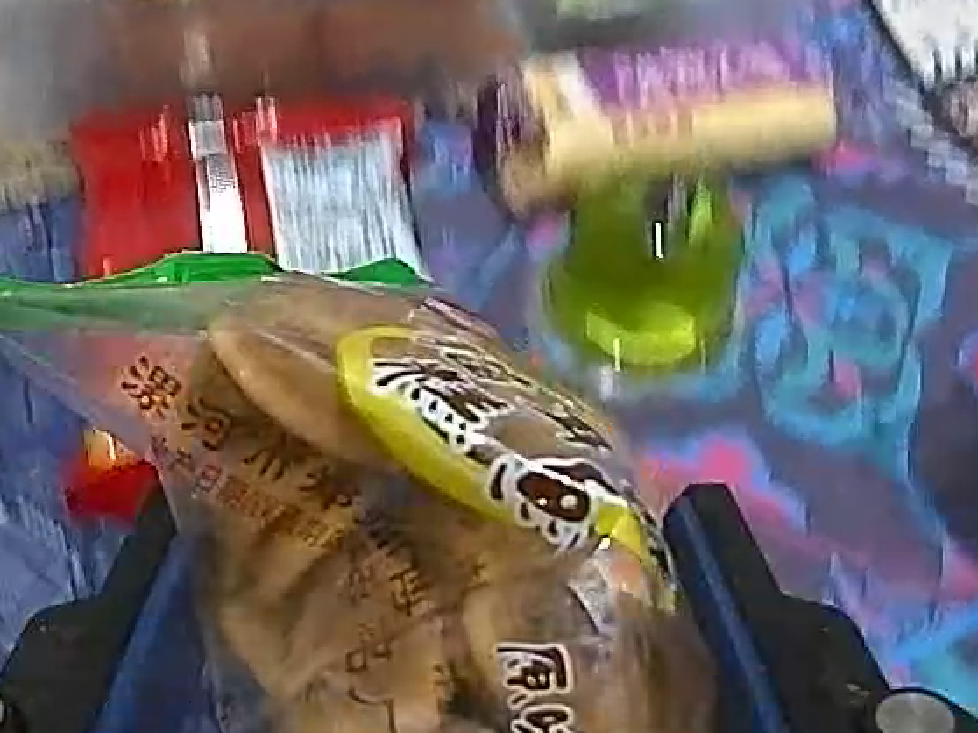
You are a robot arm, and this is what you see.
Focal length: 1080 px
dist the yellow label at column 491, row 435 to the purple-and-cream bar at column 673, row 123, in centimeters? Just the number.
19.7

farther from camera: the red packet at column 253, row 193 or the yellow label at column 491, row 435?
red packet

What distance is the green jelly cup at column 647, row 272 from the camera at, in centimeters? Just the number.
24.9

